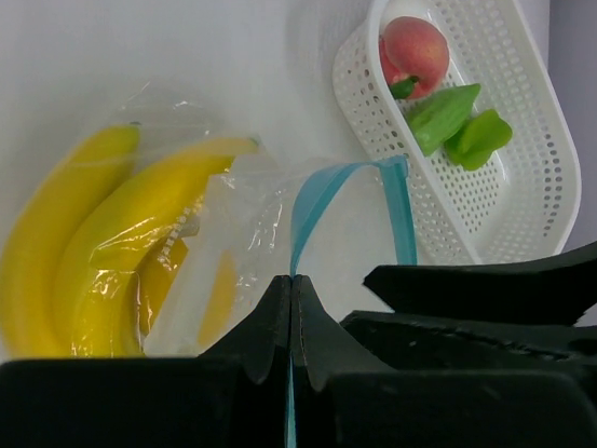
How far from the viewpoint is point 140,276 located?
0.809 feet

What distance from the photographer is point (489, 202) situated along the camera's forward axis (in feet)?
1.841

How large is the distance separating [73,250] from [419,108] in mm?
374

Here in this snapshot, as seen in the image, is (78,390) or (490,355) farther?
(490,355)

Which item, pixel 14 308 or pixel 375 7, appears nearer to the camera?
pixel 14 308

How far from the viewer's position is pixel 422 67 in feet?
1.313

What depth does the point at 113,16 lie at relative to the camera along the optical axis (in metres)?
0.311

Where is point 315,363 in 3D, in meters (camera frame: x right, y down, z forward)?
(0.003, 0.026, 0.077)

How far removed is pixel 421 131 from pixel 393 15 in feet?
0.455

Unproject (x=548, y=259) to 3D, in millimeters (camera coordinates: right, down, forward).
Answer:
(112, 16, 190)

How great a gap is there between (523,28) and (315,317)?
1.617ft

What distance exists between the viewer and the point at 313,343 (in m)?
0.087

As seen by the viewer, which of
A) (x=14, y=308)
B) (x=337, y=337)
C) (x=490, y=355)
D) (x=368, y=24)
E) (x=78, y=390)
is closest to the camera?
(x=78, y=390)

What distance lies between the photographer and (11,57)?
0.901ft

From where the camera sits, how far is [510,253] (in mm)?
520

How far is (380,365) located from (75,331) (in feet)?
0.639

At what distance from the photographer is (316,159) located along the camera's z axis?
1.302 feet

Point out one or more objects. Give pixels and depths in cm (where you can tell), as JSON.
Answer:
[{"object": "white basket", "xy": [543, 157], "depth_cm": 54.1}, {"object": "blue zip strip", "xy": [310, 211]}]
